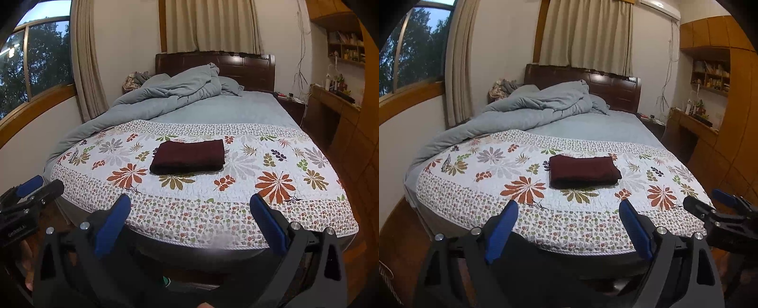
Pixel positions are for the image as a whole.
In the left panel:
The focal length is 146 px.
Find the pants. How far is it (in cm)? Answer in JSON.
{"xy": [188, 157], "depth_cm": 57.1}
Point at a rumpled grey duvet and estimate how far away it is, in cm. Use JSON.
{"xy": [171, 95], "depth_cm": 127.9}
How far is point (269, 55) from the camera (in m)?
1.460
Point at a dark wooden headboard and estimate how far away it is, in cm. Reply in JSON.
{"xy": [248, 69], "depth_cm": 164.4}
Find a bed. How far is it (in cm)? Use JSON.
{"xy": [237, 111], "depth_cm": 112.2}
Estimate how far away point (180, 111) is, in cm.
121.3
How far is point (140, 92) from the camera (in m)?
1.262
